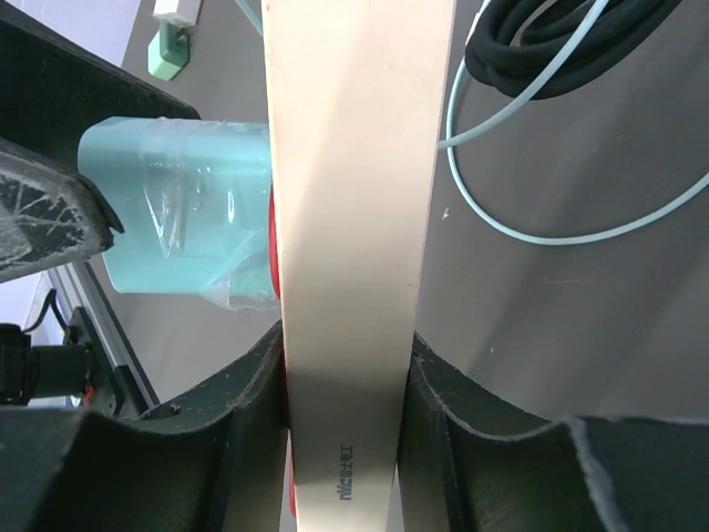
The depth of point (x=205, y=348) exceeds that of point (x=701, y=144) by 8.7 inches.
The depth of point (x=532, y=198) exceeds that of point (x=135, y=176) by 4.4 inches.
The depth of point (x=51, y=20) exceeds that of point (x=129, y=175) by 19.2 inches.
